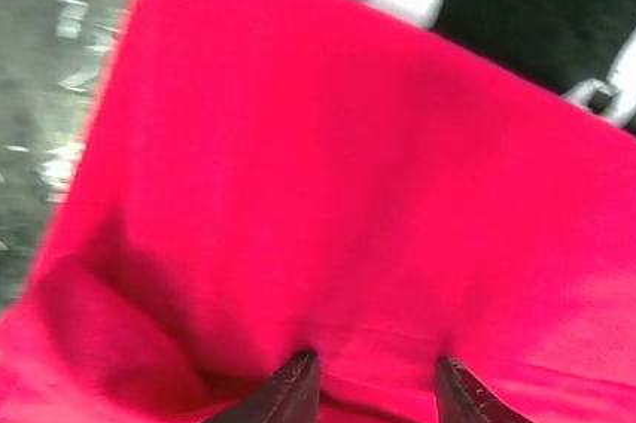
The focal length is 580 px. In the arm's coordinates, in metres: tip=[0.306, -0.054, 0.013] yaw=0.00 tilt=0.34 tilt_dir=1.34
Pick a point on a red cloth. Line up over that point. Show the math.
Red cloth: pixel (309, 175)
Where the gripper would land: (373, 367)
Gap right in the image ≈ -0.014 m
Gap up in the image ≈ 0.052 m
Image right, in the arm's axes = (cos(yaw), sin(yaw)) = (cos(0.00), sin(0.00)) = (1.000, 0.000)
Image up, in the arm's axes = (-sin(yaw), cos(yaw)) = (0.000, 1.000)
Move = gap right × image right + gap up × image up = -0.014 × (1.000, 0.000) + 0.052 × (0.000, 1.000) = (-0.014, 0.052) m
Goal = tip + move = (0.306, -0.054) + (-0.014, 0.052) = (0.292, -0.002) m
Length of the move = √((-0.014)² + 0.052²) = 0.054 m
Lined up before moving (within 0.02 m)? 0.054 ≥ 0.02, so no
